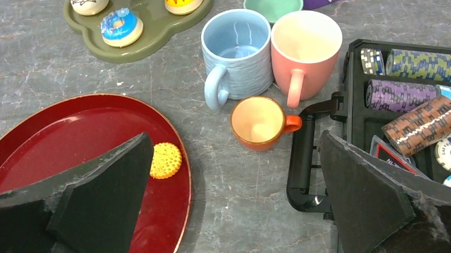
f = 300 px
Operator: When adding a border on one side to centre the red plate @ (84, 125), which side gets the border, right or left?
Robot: left
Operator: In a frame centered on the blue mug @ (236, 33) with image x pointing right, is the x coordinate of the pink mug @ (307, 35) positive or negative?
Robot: positive
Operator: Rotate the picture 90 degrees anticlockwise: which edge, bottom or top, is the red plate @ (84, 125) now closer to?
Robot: bottom
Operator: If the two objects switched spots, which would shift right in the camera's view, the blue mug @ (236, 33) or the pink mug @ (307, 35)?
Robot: the blue mug
